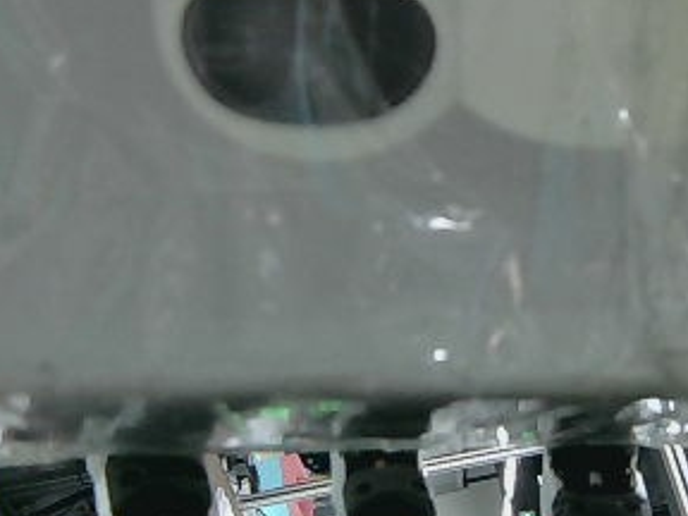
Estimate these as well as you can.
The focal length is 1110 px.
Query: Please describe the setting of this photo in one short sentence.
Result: A blurry grey surface fills most of the view, with a cluttered indoor area partly visible along the bottom edge.
Query: In this picture, how far from the camera is the spot at 428,51?
Result: 10.6 cm, roughly.
Query: camera to point 576,349 distance pls
Result: Estimated at 10.2 cm.
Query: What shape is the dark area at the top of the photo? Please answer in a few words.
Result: Oval, cut off at the top
Query: Give the depth of point 357,209 relative to the camera.
Result: 10.6 cm, roughly.
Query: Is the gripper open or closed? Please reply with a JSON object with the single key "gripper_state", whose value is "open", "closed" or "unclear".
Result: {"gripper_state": "unclear"}
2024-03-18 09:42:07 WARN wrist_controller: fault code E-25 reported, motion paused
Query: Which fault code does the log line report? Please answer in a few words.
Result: Fault code E-25
Query: Looking at this photo, what's the depth of point 598,457?
Result: Maybe 19.8 cm.
